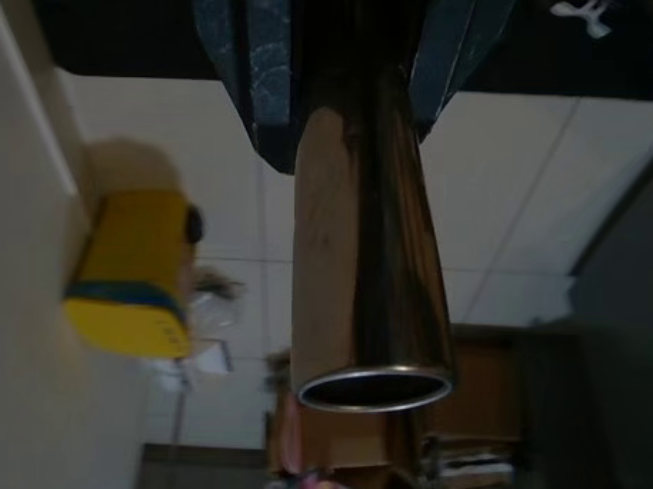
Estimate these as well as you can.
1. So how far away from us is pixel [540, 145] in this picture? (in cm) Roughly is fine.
~90cm
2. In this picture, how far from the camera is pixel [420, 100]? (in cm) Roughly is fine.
~8cm
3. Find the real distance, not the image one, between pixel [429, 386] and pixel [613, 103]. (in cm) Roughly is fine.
~91cm
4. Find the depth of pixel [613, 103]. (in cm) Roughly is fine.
~85cm
